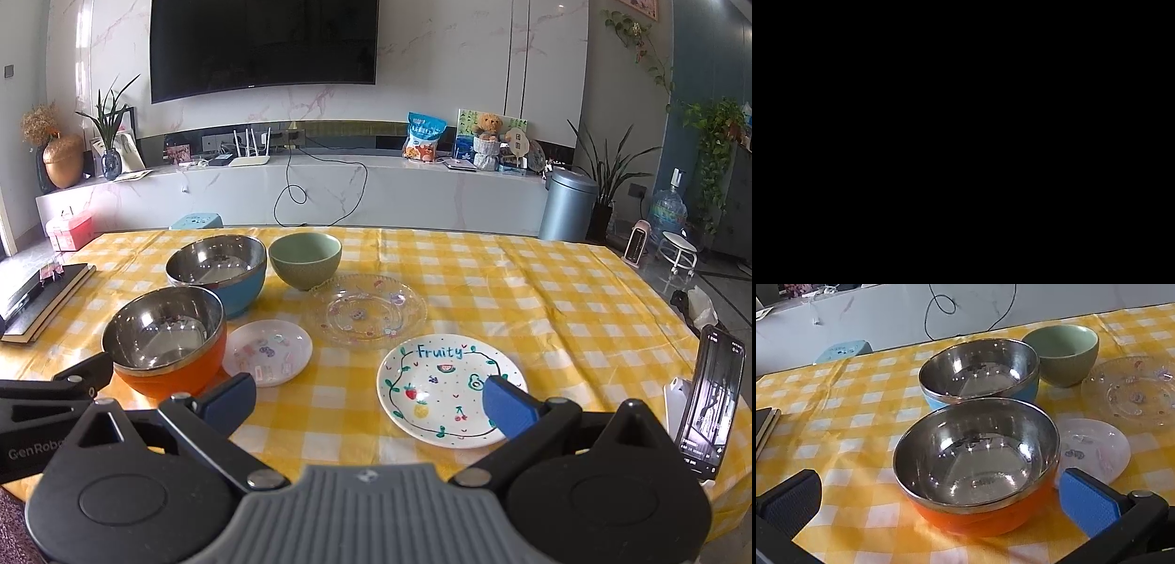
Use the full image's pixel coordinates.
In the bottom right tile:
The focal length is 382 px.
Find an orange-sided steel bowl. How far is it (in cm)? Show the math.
Pixel: (975, 468)
Opposite edges: (892, 467), (1057, 467)
Size in the image = 1057 - 892 = 165 px
Real size: about 12.2 cm
Distance from the camera = focal length * real size / size in the image = 382 * 12.2 / 165 = 28.2 cm
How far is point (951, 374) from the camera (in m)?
0.428
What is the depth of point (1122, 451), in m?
0.322
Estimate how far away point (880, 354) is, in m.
0.665
